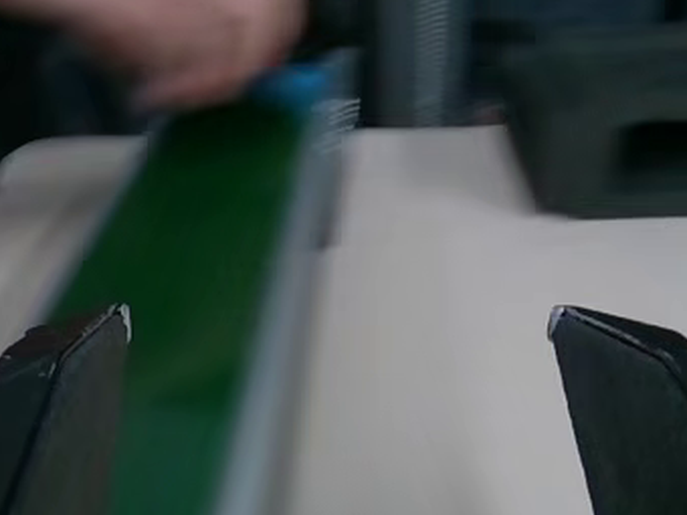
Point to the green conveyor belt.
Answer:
(174,336)

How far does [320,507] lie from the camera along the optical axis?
26.6 centimetres

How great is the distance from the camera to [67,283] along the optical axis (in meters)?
0.271

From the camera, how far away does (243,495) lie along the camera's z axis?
18.9 centimetres

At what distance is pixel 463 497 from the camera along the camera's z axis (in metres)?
0.272

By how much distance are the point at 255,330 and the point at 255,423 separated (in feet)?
0.123

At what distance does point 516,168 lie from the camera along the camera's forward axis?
50.1 centimetres

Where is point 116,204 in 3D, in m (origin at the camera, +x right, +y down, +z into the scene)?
(-0.094, -0.022, 0.324)

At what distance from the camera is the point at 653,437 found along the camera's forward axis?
0.080 meters

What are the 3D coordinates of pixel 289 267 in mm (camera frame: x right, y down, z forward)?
(-19, 4, 274)

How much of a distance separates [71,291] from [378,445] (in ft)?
0.404

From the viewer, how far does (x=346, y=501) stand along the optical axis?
0.883ft

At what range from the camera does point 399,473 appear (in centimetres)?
28.1

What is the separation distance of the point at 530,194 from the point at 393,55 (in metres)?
0.439
